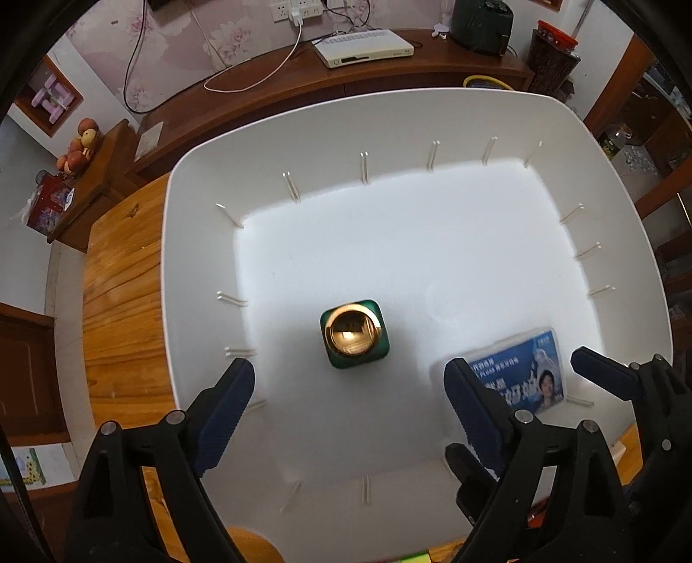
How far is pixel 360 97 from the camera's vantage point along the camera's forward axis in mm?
128

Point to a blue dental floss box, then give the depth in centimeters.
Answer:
[523, 373], 13.2 centimeters

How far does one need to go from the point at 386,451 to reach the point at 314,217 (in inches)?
7.14

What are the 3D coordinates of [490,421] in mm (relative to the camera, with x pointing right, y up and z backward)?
(45, -41, -66)

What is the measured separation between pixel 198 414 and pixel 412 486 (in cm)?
13.7

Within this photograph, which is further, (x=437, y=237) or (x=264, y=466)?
(x=437, y=237)

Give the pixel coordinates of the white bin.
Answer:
[203, 243]

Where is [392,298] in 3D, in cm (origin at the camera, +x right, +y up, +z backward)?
(3.2, -0.6, -18.4)

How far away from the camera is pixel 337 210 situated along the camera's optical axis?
0.20m

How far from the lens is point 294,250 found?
0.648ft

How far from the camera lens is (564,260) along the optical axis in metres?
0.18

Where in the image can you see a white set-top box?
(363, 48)

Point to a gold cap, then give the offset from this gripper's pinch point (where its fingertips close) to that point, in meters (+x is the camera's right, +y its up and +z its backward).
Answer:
[355, 334], offset (0.005, 0.011, -0.010)

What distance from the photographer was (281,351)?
0.18m

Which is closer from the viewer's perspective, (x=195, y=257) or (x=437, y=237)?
(x=195, y=257)

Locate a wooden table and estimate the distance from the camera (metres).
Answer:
(121, 303), 0.205 metres

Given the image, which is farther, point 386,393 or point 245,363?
point 386,393

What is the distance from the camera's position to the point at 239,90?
67.5 cm

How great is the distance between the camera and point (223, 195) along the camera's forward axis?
0.17 meters

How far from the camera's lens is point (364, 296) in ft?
0.61

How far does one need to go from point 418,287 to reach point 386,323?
3.5 centimetres

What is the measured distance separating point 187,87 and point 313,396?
1299mm
